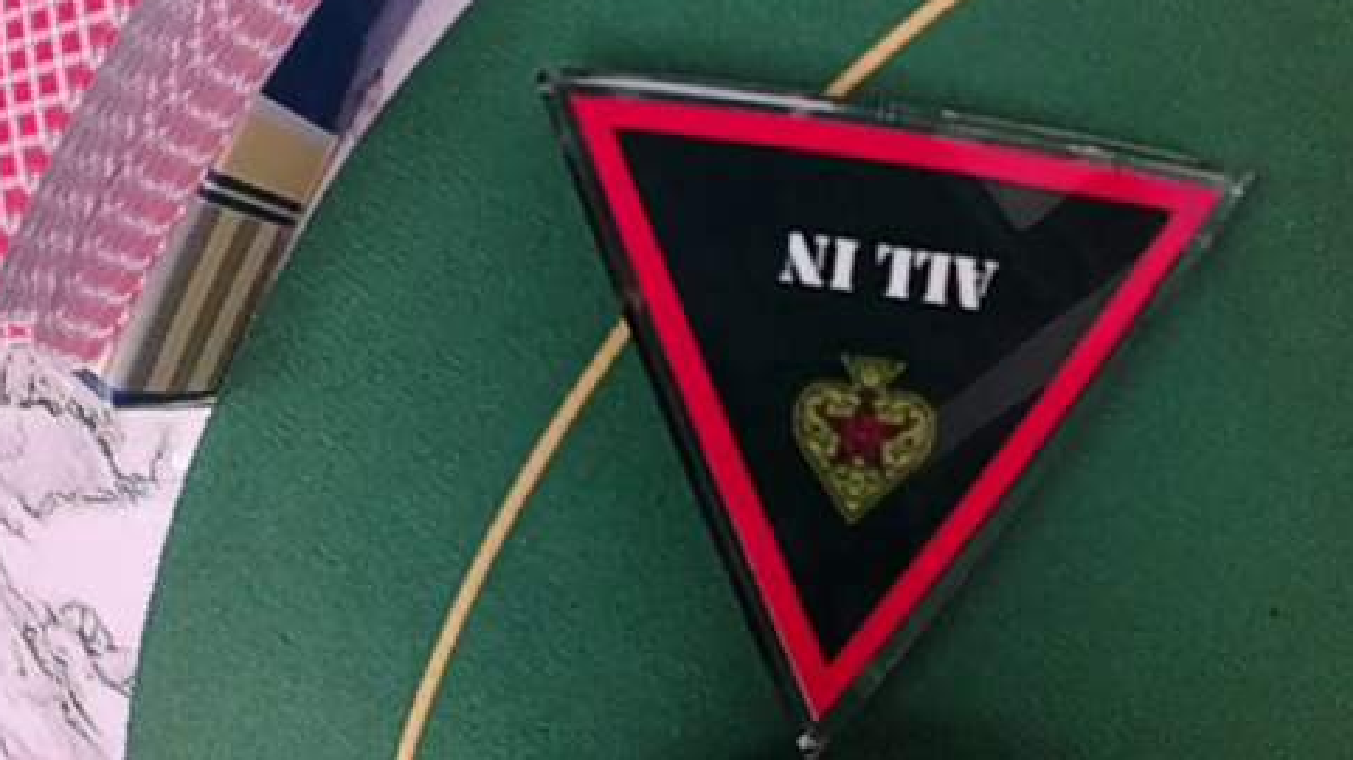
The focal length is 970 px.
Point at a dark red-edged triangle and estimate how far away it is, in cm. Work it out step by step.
Pixel: (710, 181)
Endpoints: (545, 93), (1034, 458)
Size in pixels = √((1034 − 545)² + (458 − 93)²) = 610 px
Real size ≈ 5.5 cm
Distance = focal length × real size ÷ size in pixels = 970 × 5.5 ÷ 610 = 8.7 cm
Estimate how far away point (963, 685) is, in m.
0.094
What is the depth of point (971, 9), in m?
0.094
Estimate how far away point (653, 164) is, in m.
0.084
